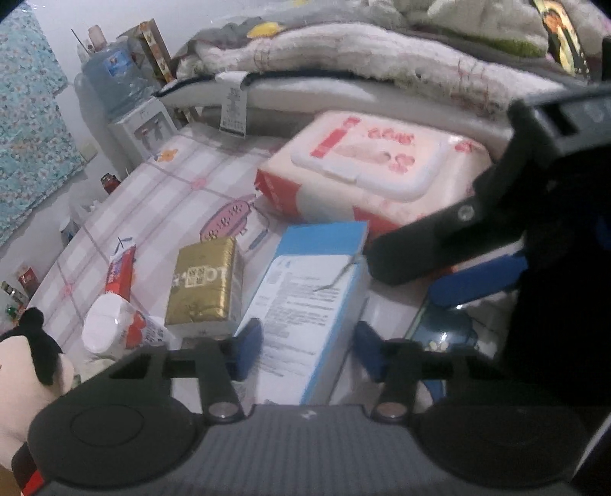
Between the spot at <412, 73> and the spot at <242, 267>, what's the distance? I need it in cm. Tell me briefly. Around 22.0 cm, point to point.
Where along the depth axis is the red tube, counting from the camera? I need it in cm. Tell me briefly. It's about 25.2 cm away.
Give a pixel on a pink wipes pack, and its distance along the optical axis in cm. <374, 172>, 18.1 cm
Let me know the depth of the spot at <338, 131>. I need it in cm. Tell me briefly. Maybe 21.8 cm.
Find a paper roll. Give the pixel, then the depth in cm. This image doesn't seem to have a paper roll in it.
Where in the image do you see the white-capped bottle, and how far from the camera (in cm)? <114, 332>, 14.9 cm
Is the spot at <341, 208> nearer the camera than the checked tablecloth located at <152, 214>, or is it the reverse? Tell me briefly. That would be the spot at <341, 208>.
